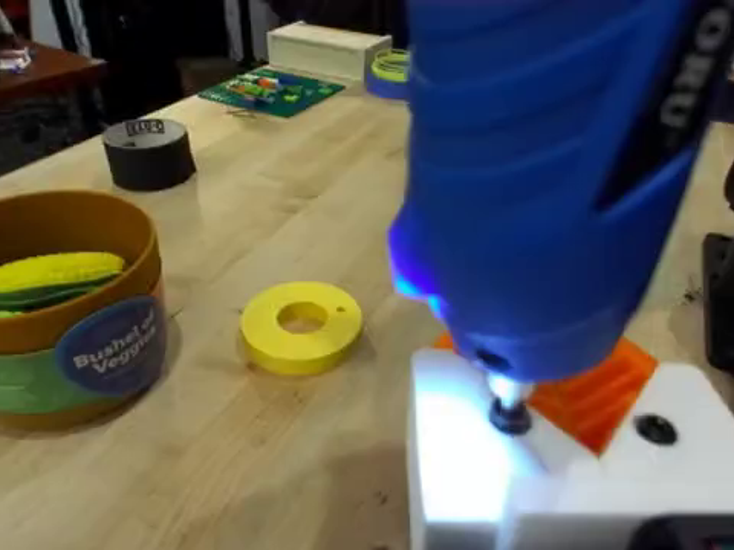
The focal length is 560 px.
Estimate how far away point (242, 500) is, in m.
0.309
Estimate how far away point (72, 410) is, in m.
0.328
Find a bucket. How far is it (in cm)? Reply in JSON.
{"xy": [48, 352], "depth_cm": 29.2}
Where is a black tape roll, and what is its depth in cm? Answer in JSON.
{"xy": [149, 153], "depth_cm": 56.5}
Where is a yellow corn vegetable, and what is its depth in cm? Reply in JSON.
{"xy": [43, 278], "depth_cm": 34.3}
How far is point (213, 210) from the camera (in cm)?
56.4
